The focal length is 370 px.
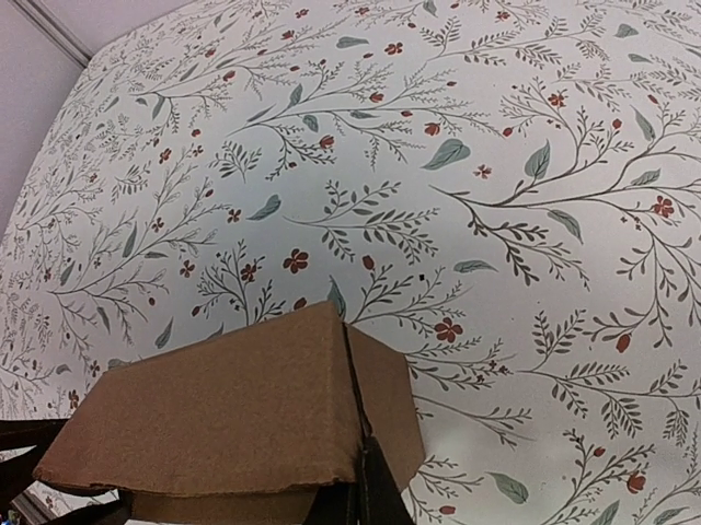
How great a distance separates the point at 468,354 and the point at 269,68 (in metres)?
0.306

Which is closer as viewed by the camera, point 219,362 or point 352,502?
point 352,502

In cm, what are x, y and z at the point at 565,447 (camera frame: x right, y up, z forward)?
(11.2, -9.8, 15.7)

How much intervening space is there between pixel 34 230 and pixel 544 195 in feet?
1.902

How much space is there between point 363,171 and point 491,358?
0.145m

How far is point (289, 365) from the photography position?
0.095 meters

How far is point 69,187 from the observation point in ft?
1.241

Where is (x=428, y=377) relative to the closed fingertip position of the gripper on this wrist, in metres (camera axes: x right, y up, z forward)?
(0.040, -0.011, 0.099)

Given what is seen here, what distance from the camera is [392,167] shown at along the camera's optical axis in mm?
243

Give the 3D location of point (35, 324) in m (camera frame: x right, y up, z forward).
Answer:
(-0.361, -0.073, 0.316)

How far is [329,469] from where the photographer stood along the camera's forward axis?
0.216ft

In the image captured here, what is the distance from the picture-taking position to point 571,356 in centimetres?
17.3

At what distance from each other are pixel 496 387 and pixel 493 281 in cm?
5.9

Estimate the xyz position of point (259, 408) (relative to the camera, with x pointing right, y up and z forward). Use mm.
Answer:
(-23, -37, 87)

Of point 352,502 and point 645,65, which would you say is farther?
point 645,65

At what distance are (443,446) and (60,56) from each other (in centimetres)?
87.7

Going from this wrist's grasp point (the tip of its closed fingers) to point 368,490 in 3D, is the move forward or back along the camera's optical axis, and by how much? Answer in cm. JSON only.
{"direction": "back", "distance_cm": 2.8}

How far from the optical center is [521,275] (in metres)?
0.196

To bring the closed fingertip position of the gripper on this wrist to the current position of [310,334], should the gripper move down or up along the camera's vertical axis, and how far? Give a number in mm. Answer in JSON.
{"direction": "up", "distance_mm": 32}

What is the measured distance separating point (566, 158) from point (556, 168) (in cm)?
1.2

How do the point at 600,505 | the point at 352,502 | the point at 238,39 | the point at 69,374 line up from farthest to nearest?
the point at 238,39 > the point at 69,374 > the point at 600,505 > the point at 352,502

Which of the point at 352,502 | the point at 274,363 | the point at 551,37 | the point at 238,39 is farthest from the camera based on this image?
the point at 238,39

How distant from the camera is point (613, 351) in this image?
0.165m

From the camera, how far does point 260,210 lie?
0.263m

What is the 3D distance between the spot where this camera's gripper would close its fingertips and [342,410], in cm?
2.1

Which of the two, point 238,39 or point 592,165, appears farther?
point 238,39

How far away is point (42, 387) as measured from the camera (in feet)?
0.924
